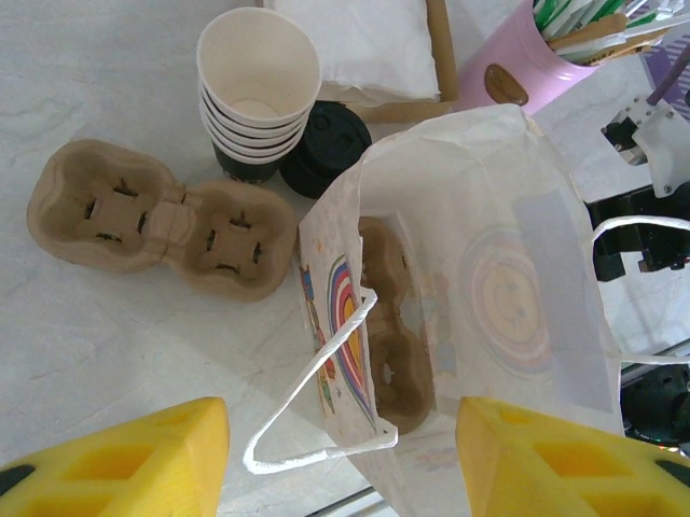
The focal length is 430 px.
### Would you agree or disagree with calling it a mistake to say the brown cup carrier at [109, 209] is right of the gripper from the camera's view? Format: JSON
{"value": "agree"}

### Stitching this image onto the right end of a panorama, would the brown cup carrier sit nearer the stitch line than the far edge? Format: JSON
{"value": "yes"}

